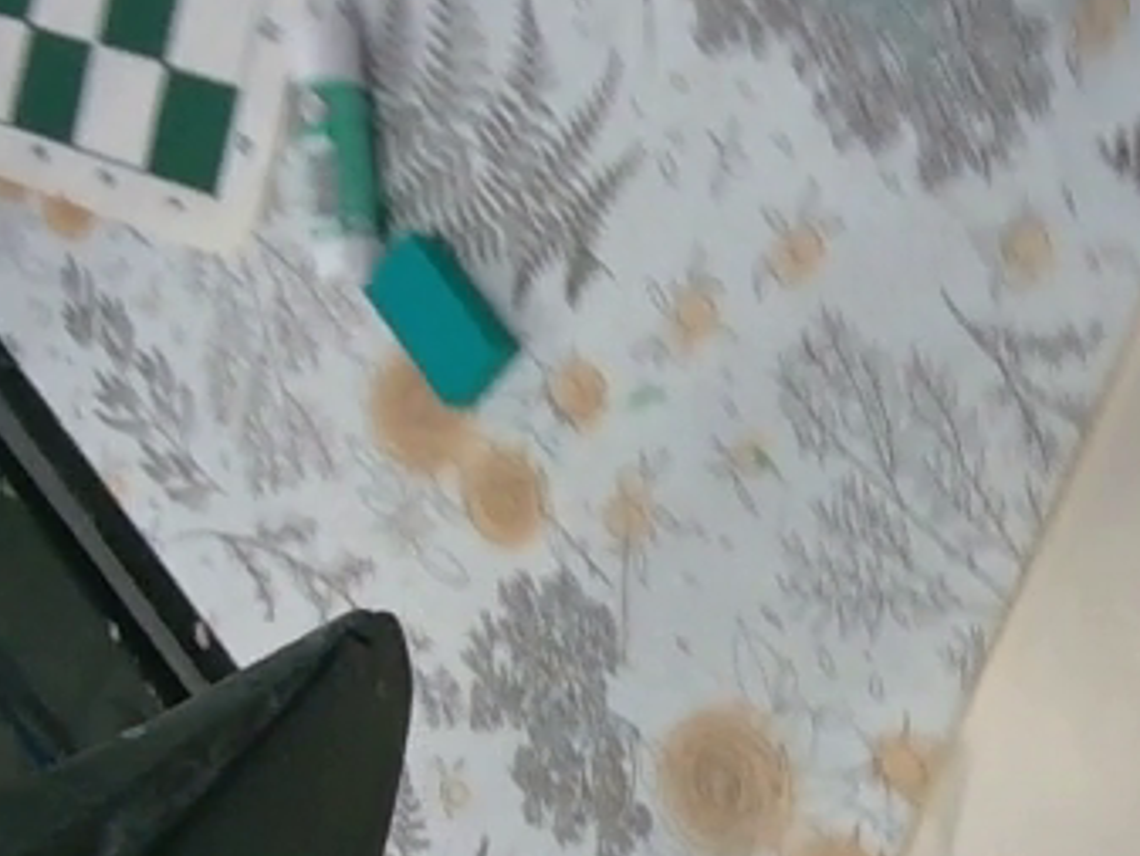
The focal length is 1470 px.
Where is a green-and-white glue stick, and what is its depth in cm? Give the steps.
Position in the image: (333, 150)
Edge pixels: (318, 11), (347, 280)
Apparent span = √((347 - 318)² + (280 - 11)²) = 271 px
Real span ≈ 8.5 cm
Distance = focal length · real span / apparent span = 1470 · 8.5 / 271 = 46.1 cm
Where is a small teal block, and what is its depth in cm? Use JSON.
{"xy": [434, 309], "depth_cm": 42.4}
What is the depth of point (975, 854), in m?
0.365
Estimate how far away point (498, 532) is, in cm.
43.0
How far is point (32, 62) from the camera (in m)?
0.518
